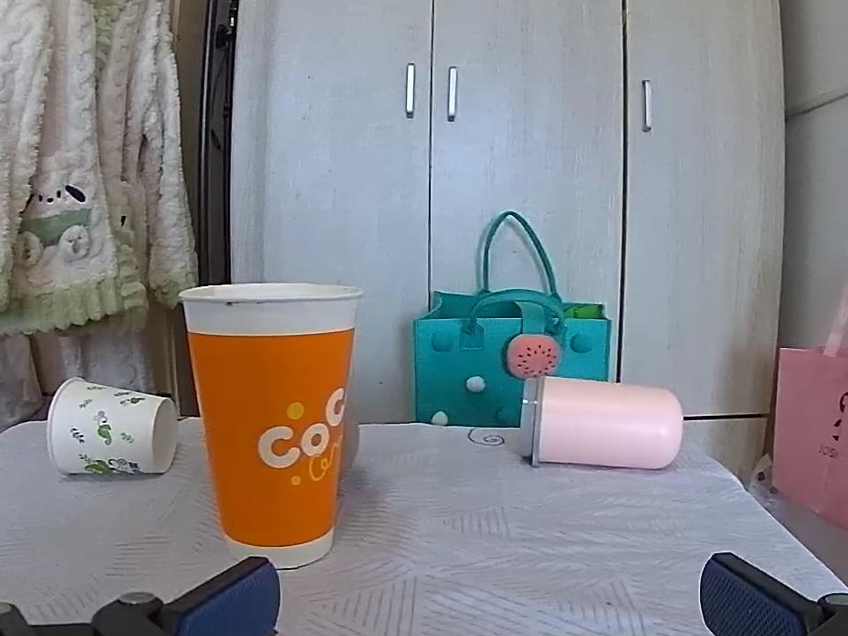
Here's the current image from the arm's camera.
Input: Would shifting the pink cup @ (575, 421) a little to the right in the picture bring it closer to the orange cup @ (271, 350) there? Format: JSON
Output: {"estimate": "no"}
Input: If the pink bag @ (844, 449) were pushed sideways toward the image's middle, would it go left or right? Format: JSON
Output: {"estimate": "left"}
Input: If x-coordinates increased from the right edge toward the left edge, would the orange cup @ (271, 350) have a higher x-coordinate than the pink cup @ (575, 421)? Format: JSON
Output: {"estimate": "yes"}
